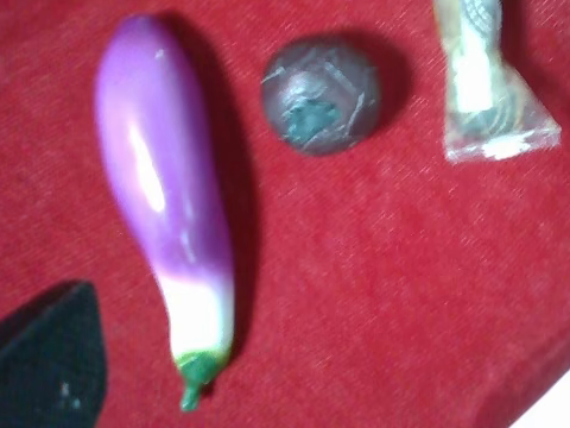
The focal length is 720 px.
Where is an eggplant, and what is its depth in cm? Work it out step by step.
Pixel: (152, 124)
Opposite edges: (131, 17), (203, 388)
Apparent size = √((203 - 131)² + (388 - 17)²) = 378 px
Actual size ≈ 19.6 cm
Distance = focal length × actual size / apparent size = 720 × 19.6 / 378 = 37.3 cm
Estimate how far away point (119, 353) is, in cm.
40.3
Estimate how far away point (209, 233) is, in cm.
36.1
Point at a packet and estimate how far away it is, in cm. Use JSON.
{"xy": [495, 119], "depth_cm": 34.4}
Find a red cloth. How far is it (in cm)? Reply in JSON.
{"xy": [418, 290], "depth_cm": 39.3}
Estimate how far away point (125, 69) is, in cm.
34.7
